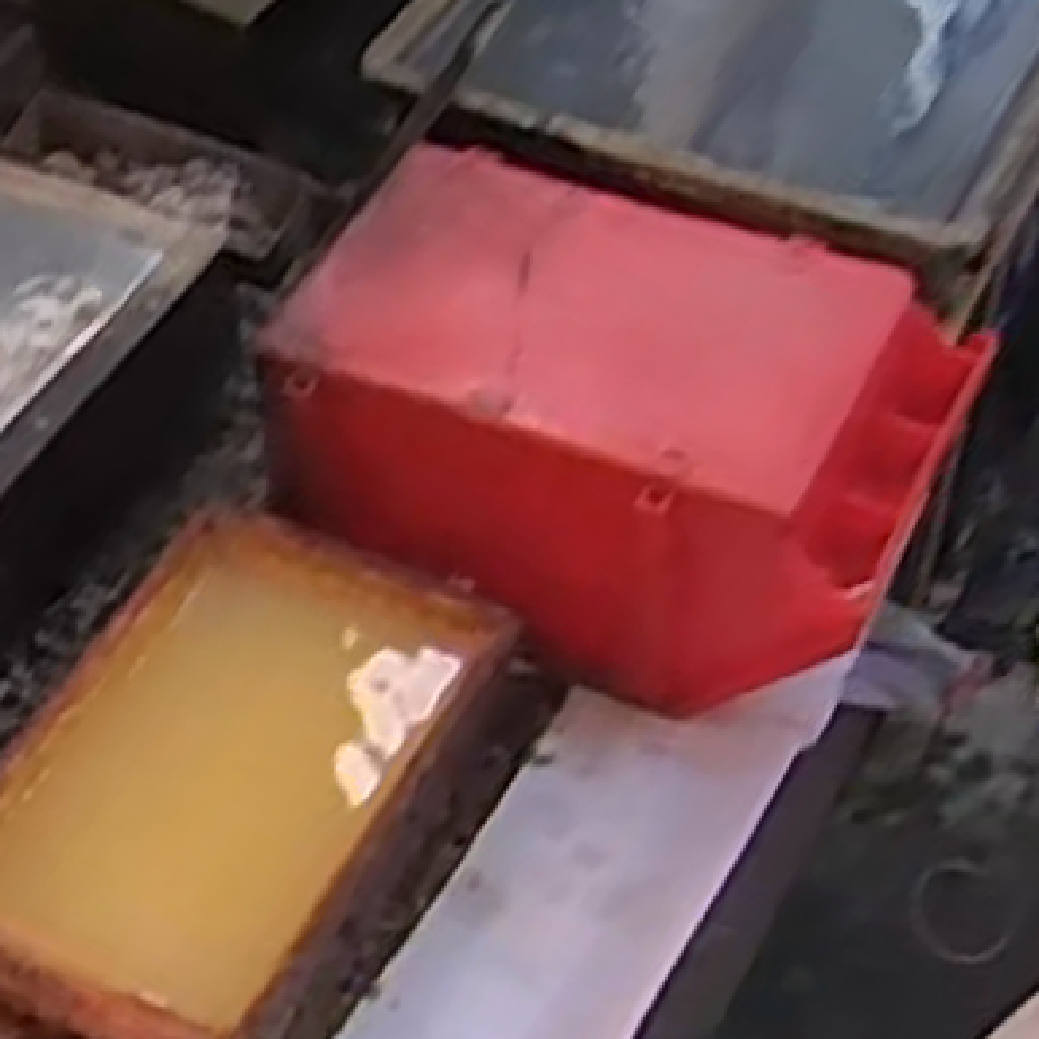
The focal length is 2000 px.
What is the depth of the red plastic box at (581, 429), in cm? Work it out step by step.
Edges: (286, 295), (890, 576)
True size: about 24.8 cm
Size in pixels = sqrt((890 - 286)^2 + (576 - 295)^2) = 666 px
Depth = focal length * true size / size in pixels = 2000 * 24.8 / 666 = 74.5 cm
